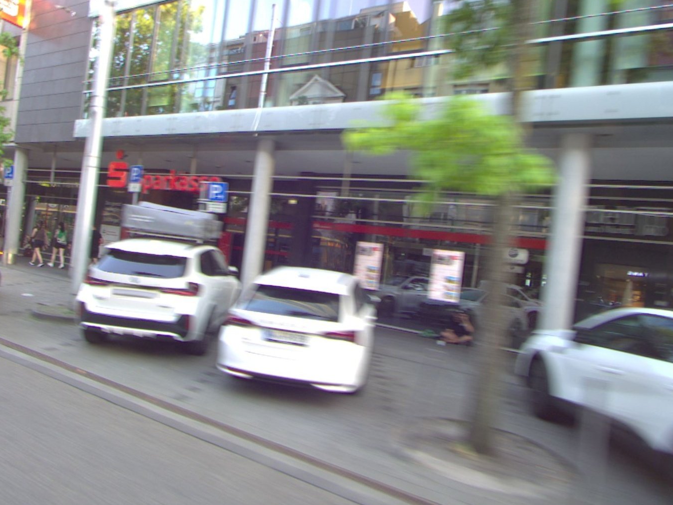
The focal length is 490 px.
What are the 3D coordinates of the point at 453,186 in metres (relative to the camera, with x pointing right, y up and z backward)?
(1.17, 0.64, -5.08)

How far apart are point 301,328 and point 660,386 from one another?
3.33 metres

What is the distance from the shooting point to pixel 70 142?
14.4 meters

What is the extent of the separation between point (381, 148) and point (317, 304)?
1.93m

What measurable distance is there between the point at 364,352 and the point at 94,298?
12.2ft

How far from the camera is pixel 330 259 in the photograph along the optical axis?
13743 mm

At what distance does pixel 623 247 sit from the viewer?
1064 cm

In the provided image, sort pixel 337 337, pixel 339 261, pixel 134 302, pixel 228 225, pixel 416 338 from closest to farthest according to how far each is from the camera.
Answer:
pixel 337 337 < pixel 134 302 < pixel 416 338 < pixel 339 261 < pixel 228 225

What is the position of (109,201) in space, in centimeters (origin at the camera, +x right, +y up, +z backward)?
(-869, 189, -1840)

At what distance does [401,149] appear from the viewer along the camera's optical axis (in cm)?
470

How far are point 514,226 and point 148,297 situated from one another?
4599 millimetres

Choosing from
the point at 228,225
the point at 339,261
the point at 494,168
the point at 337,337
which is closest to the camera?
the point at 494,168

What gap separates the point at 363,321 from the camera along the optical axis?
6.10 meters

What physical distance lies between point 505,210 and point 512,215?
8 centimetres

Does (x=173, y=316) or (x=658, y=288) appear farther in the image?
(x=658, y=288)

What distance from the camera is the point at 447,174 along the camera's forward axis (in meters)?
4.34

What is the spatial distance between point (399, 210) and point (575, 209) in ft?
27.7

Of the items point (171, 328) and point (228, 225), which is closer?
point (171, 328)

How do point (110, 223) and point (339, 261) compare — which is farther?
point (110, 223)

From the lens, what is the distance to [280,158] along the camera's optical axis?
12.5m

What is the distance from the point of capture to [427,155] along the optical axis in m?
4.99

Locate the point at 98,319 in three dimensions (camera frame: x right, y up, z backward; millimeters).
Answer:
(-3206, -872, -6438)

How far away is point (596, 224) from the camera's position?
10.9 metres
